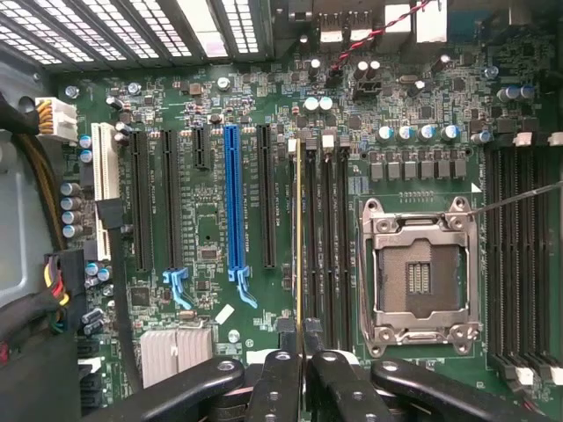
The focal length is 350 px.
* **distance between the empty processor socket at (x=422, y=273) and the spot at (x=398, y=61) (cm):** 13.7
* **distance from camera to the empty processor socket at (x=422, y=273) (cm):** 22.2
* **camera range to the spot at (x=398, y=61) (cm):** 22.0
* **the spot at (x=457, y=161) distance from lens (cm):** 21.4
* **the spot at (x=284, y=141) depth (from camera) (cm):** 22.3
